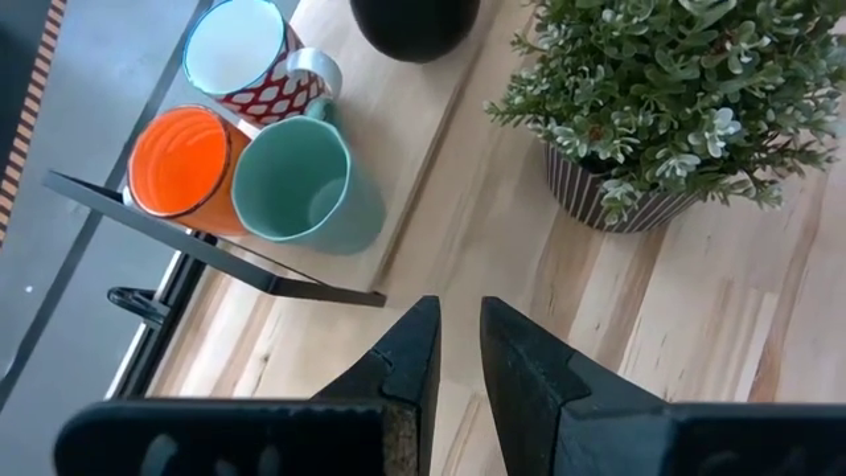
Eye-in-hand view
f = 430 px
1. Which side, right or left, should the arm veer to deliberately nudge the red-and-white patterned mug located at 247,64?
left
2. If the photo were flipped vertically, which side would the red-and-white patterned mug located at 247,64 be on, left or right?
left
